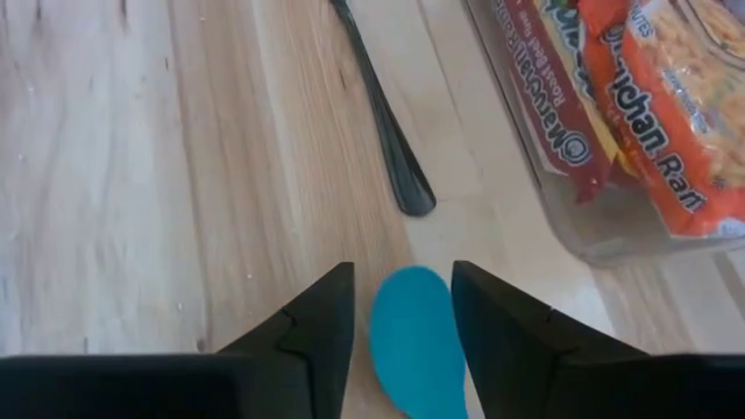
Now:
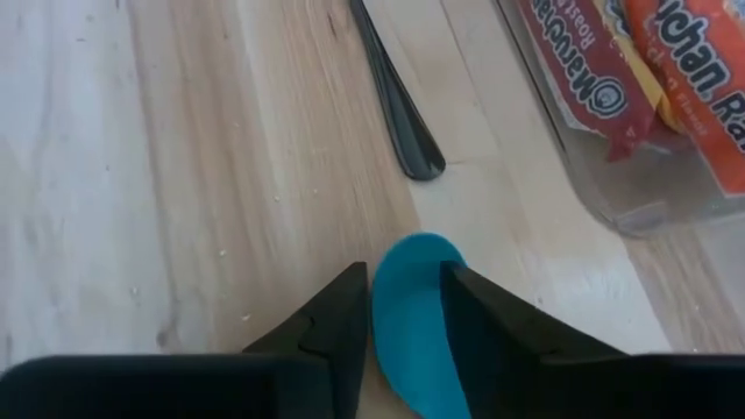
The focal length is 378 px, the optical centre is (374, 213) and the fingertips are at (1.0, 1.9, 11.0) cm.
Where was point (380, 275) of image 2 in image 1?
[379, 299]
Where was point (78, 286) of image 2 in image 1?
[137, 301]
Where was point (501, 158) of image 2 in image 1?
[485, 196]
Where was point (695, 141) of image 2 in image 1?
[647, 190]
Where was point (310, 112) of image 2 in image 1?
[322, 156]
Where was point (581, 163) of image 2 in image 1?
[556, 202]
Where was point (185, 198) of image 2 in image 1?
[220, 229]
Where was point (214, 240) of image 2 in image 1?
[243, 264]
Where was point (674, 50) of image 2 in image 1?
[627, 115]
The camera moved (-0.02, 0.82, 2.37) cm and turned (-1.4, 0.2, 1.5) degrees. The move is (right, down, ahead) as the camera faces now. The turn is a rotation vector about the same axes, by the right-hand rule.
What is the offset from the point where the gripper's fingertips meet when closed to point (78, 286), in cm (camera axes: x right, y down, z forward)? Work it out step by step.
In image 1: (137, 301)
Lens distortion: small
Corrected for the turn = (137, 301) rotated by (1.4, -0.2, -1.5) degrees = (139, 298)
Parallax in x = 139 − 78 = 61 px
Pixels from centre = 139 − 374 = -235 px
Depth = (focal length × move right − pixels from centre × move ahead) / parallax = (378 × (-0.02) − (-235) × 2.37) / 61 = (-7.56 − (-556.95)) / 61 = 549.39 / 61 = 9.0 cm
Right of the camera ≈ -7.2 cm
Down from the camera ≈ 1.8 cm
From the fingertips = (right, down, depth) − fingertips = (-7.2, 1.8, 9.0) − (1.0, 1.9, 11.0) = (-8.2, -0.1, -2.0) cm
Is that point where the fingertips would close? no
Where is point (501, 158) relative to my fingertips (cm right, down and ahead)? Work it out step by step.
In image 1: (485, 196)
Lens distortion: small
Corrected for the turn = (485, 196) rotated by (1.4, -0.2, -1.5) degrees = (483, 184)
Parallax in y = 184 − 158 = 26 px
Pixels from centre = 184 − 213 = -29 px
Depth = (focal length × move down − pixels from centre × move ahead) / parallax = (378 × 0.82 − (-29) × 2.37) / 26 = (309.96 − (-68.73)) / 26 = 378.69 / 26 = 14.6 cm
Right of the camera = (x − centre x) × depth / focal length = (501 − 374) × 14.6 / 378 = 4.9 cm
Down from the camera = (y − centre y) × depth / focal length = (158 − 213) × 14.6 / 378 = -2.1 cm
From the fingertips = (right, down, depth) − fingertips = (4.9, -2.1, 14.6) − (1.0, 1.9, 11.0) = (3.9, -4.0, 3.6) cm
Is that point where the fingertips would close? no
